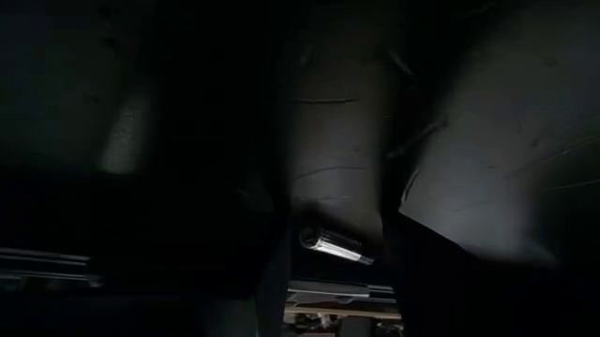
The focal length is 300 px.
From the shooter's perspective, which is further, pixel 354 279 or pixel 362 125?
pixel 354 279

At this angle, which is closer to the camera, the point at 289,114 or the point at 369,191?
the point at 289,114

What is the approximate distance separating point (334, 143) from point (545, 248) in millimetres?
129

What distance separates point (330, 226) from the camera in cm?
11.2

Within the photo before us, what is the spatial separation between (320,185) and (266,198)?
18 millimetres

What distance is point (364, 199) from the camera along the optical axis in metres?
0.096

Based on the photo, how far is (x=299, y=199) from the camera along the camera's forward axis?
9.7 cm

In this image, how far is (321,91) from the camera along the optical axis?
6.1 centimetres

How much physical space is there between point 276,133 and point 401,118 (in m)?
0.029

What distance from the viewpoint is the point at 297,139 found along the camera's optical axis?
0.243ft

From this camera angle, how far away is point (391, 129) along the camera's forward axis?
2.76 inches

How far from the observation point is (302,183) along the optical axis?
3.52 inches

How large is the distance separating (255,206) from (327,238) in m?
0.028

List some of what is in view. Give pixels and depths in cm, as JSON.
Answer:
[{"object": "pale silver battery", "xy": [334, 245], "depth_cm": 10.9}]

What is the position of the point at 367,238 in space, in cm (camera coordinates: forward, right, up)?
(12.0, 2.6, -2.7)

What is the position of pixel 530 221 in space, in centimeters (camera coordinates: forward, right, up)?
(11.4, 8.6, -1.9)

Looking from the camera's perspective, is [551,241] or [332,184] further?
[551,241]

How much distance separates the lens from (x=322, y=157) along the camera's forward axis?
0.080 m
